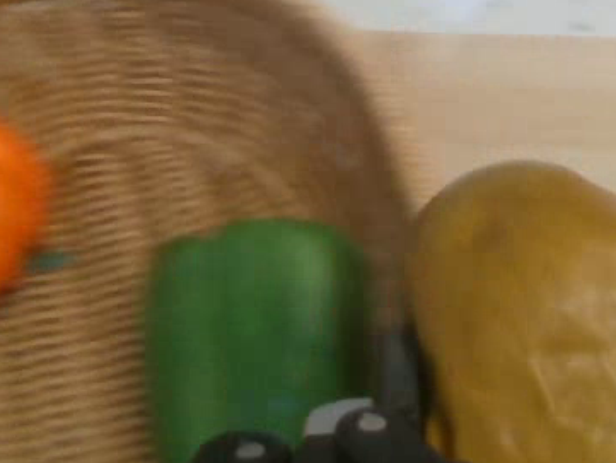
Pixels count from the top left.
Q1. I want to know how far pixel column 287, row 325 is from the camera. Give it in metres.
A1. Measured from the camera, pixel column 287, row 325 is 0.307 m away.

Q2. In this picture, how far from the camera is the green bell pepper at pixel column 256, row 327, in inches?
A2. The green bell pepper at pixel column 256, row 327 is at a depth of 12.1 in.

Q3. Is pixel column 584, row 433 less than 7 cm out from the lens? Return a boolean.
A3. false

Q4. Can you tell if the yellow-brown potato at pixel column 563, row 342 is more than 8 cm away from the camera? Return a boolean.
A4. true

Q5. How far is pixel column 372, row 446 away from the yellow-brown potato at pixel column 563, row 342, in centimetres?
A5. Pixel column 372, row 446 and the yellow-brown potato at pixel column 563, row 342 sit about 4.1 cm from each other.

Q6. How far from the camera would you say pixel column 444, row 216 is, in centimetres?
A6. From the viewpoint of this photo, pixel column 444, row 216 is 18.1 cm away.

